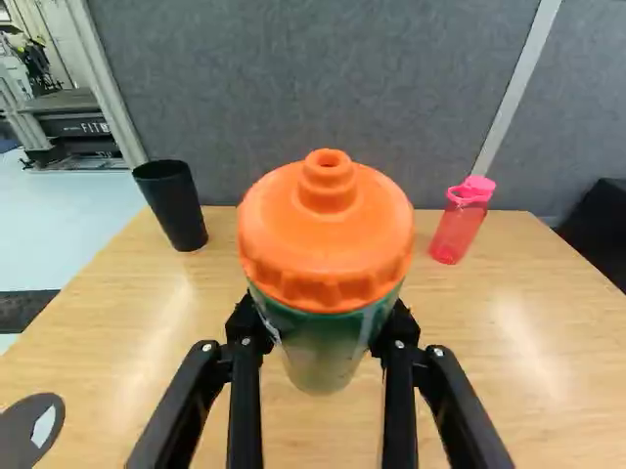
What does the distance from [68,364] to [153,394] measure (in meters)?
0.135

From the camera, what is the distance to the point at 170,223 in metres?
0.421

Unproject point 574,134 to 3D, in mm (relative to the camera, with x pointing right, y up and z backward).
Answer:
(608, 263, -542)

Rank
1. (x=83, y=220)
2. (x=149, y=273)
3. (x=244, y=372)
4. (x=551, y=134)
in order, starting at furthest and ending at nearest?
1. (x=83, y=220)
2. (x=551, y=134)
3. (x=149, y=273)
4. (x=244, y=372)

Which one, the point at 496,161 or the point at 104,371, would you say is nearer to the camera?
the point at 104,371

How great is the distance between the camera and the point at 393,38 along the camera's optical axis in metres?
0.427

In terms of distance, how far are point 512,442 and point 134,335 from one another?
502 mm

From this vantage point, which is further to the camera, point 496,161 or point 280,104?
point 496,161

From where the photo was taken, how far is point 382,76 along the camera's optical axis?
18.31 inches

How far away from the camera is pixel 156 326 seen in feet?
1.138

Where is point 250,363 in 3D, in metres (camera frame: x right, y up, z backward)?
(-0.034, -0.058, -0.111)

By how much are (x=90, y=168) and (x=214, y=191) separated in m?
2.756

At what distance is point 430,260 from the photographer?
0.484 metres

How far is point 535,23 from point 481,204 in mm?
366

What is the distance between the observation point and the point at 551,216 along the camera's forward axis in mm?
697

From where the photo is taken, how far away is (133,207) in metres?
1.795

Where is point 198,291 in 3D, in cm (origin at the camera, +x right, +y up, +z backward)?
(-21.4, -8.3, -39.9)

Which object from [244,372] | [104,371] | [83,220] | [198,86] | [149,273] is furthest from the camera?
[83,220]

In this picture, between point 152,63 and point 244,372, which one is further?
point 152,63

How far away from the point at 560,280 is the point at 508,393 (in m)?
0.299

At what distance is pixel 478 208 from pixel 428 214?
0.762ft

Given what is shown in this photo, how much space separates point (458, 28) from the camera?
0.418 meters

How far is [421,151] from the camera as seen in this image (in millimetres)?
565
